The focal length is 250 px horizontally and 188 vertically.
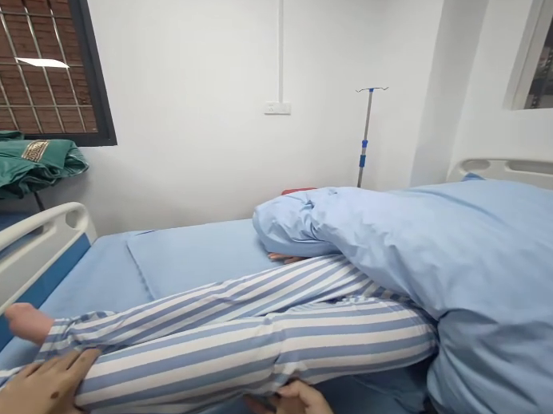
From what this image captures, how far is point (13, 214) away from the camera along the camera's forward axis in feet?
4.183

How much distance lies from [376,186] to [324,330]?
1494mm

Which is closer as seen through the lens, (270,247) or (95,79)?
(270,247)

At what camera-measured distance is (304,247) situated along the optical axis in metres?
0.826

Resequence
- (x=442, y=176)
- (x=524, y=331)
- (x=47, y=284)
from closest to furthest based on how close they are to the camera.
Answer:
(x=524, y=331)
(x=47, y=284)
(x=442, y=176)

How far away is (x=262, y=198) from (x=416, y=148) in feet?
3.457

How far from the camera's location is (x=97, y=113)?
4.148 ft

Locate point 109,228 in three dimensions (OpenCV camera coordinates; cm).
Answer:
(-125.7, 20.5, 186.0)

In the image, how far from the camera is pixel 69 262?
87.1cm

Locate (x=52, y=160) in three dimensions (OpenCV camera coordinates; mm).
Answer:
(-1064, -292, 1085)

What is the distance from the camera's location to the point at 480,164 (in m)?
1.442

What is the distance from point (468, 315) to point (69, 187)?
1920 mm

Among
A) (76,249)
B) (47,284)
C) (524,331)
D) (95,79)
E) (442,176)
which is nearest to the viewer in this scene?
(524,331)

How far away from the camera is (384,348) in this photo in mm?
459

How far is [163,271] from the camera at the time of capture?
33.61 inches

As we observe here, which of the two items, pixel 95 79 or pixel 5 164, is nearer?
pixel 5 164

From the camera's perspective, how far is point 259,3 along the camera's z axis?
1130 millimetres

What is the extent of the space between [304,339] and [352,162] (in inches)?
58.78

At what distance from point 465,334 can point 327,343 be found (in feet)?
0.683

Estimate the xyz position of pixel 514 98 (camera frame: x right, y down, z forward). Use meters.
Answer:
(1.231, -0.745, 1.242)

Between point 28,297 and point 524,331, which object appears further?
point 28,297

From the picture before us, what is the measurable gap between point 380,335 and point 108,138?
1.630 metres

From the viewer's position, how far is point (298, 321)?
0.433m
